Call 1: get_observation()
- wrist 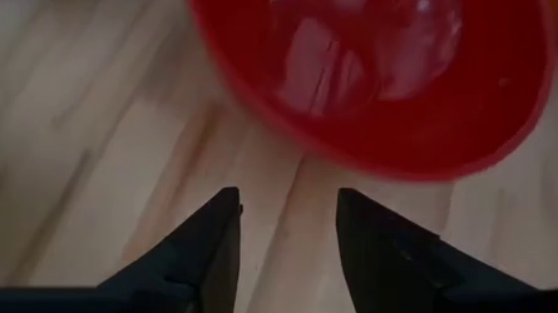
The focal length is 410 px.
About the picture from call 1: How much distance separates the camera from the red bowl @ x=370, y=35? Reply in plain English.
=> 32.4 cm from the camera.
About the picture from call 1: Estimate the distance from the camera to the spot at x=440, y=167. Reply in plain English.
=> I'd estimate 24.6 cm.
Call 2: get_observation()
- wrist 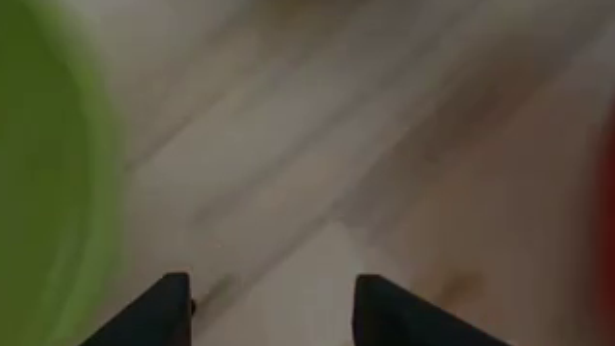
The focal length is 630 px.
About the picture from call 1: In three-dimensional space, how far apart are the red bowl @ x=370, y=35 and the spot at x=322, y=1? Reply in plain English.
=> My estimate is 4.7 cm.
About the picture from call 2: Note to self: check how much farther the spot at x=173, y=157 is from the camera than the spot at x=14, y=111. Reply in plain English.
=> That's about 4.1 cm.
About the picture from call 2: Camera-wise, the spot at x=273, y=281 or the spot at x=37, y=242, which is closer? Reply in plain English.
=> It's the spot at x=37, y=242.
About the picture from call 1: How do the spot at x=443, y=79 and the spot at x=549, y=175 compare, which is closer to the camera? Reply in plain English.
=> The spot at x=443, y=79 is closest.
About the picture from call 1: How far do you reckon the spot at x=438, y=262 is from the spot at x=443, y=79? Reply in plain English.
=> Just about 26.9 cm.
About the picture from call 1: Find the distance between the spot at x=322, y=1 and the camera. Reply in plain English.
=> It's about 31.8 cm away.
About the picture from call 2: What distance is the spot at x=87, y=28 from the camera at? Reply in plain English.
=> It's roughly 27.1 cm from the lens.
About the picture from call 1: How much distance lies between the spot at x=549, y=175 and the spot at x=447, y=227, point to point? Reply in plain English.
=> Estimated: 13.7 cm.
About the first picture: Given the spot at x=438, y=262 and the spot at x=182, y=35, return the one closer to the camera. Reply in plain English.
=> The spot at x=438, y=262 is in front.
